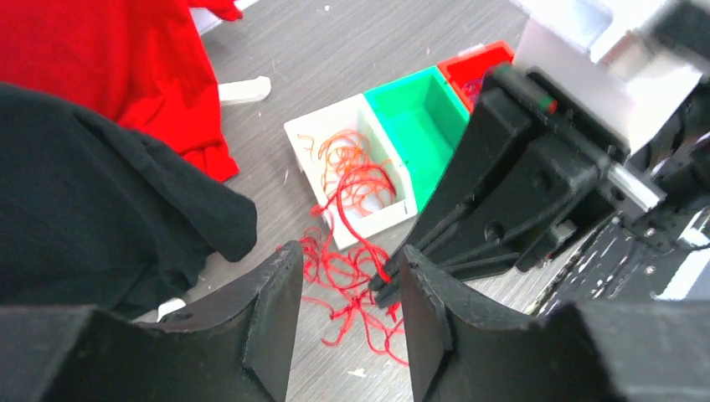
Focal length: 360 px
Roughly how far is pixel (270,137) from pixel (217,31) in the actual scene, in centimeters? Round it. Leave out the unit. 25
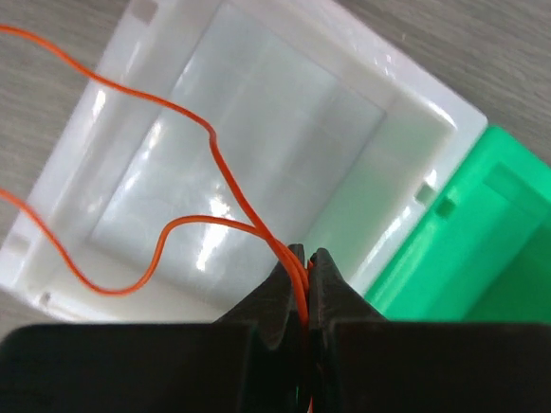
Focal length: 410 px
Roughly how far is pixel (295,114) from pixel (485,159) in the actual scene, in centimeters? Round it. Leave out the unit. 10
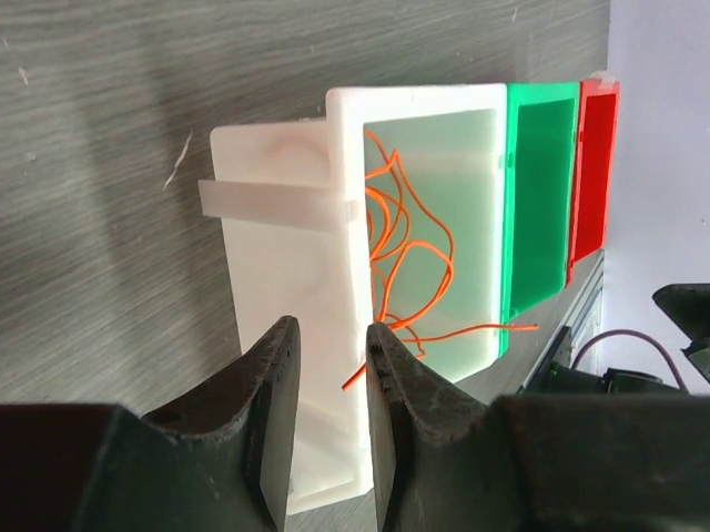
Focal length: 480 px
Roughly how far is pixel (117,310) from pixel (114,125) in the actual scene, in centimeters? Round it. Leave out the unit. 7
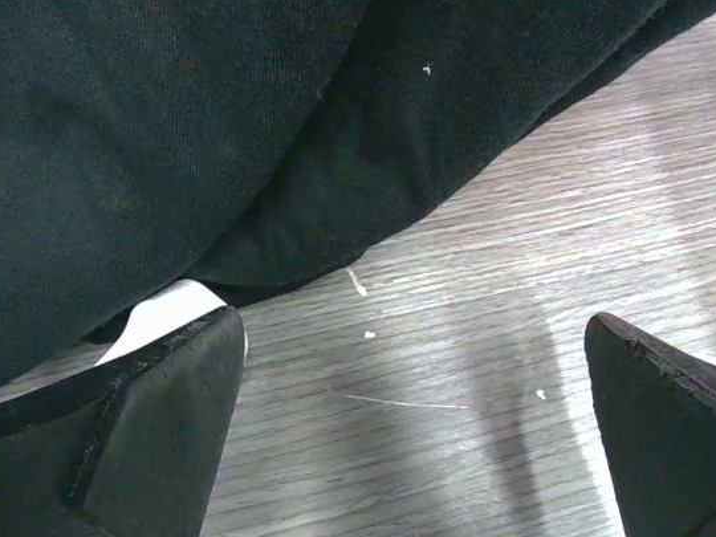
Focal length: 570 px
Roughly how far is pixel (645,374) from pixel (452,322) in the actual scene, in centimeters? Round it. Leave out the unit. 8
